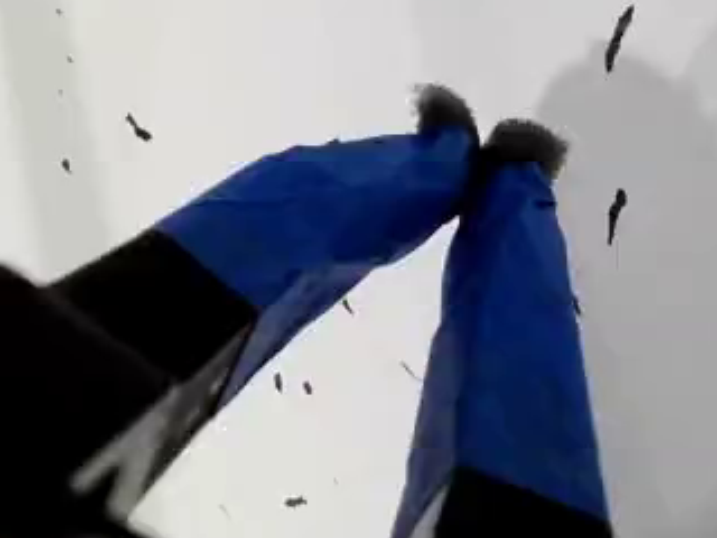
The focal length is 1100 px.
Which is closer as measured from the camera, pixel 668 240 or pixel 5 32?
pixel 668 240

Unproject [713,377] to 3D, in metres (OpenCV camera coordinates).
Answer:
(0.057, 0.018, 0.174)

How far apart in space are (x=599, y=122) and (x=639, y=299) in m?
0.030

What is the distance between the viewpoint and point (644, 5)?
16.9 centimetres

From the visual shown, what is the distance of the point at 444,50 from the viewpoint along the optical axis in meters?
0.195

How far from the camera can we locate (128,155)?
26.6 centimetres

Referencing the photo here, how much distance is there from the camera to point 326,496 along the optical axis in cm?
23.7

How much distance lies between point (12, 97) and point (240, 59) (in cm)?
9.5

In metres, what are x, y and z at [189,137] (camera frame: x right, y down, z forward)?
(-0.037, -0.029, 0.249)

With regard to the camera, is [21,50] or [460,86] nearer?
[460,86]

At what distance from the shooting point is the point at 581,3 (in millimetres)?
176

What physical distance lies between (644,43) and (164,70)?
0.120 m

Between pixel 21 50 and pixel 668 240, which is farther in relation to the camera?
pixel 21 50

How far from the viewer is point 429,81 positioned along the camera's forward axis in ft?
0.652

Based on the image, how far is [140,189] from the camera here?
266 millimetres

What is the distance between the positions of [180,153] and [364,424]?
75 mm

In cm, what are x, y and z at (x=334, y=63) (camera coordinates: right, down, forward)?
(-0.5, -4.0, 21.3)

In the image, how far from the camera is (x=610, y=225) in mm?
181

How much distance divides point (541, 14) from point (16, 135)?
16.9 centimetres

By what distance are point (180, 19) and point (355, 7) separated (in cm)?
5.4

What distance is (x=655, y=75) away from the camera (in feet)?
0.558
